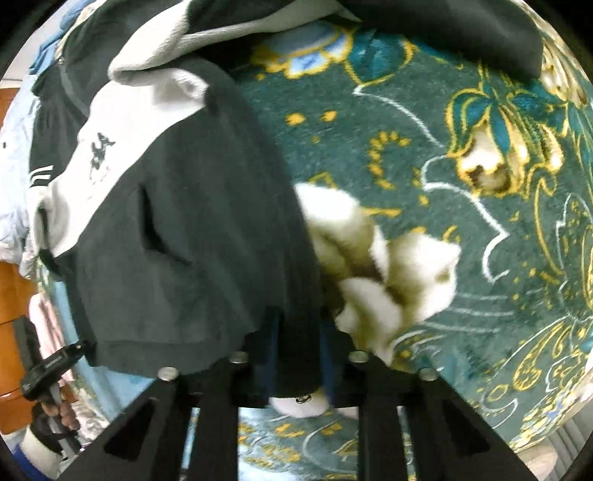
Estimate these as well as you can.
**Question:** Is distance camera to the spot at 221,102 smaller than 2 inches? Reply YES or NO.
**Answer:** NO

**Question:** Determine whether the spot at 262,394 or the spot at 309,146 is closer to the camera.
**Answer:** The nearer one is the spot at 262,394.

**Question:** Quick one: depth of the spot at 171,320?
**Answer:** 5.3 inches or so.

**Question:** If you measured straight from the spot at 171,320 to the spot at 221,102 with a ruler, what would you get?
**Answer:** 5.9 inches or so.

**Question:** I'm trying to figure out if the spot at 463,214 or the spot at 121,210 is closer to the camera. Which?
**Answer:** The spot at 463,214 is in front.

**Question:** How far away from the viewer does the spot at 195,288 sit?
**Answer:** The depth is 5.1 inches.

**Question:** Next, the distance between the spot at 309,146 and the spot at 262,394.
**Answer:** Close to 4.5 inches.

